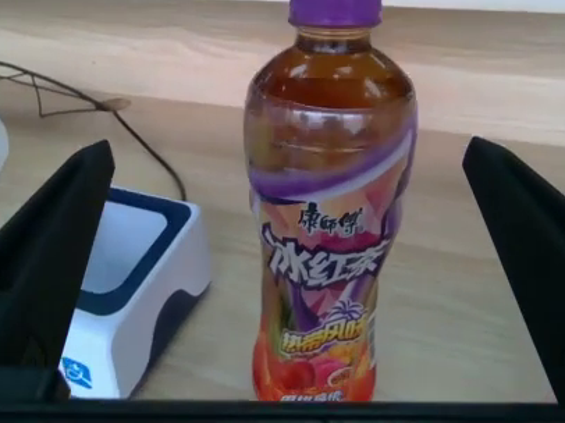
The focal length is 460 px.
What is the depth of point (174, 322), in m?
0.278
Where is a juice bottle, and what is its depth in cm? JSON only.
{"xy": [330, 105], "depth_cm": 13.8}
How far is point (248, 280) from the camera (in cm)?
33.3
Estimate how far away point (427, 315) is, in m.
0.299
